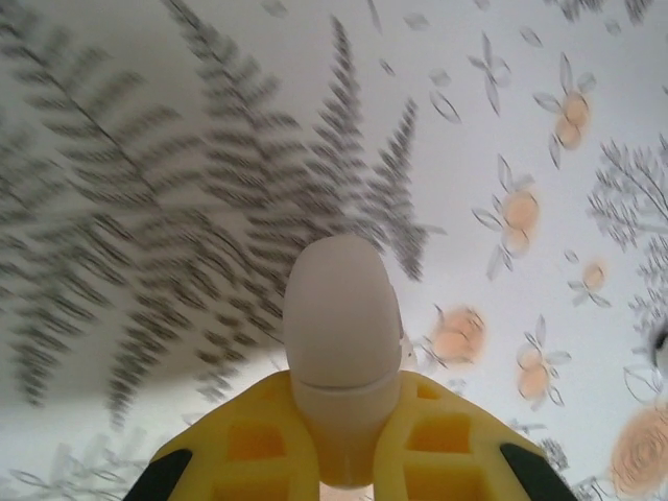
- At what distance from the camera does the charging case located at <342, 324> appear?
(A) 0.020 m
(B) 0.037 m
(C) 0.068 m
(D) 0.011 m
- C
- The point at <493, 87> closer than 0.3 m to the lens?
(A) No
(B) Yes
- B
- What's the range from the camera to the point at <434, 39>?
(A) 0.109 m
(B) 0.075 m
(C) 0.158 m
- A
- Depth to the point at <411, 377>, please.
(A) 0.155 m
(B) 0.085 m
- B
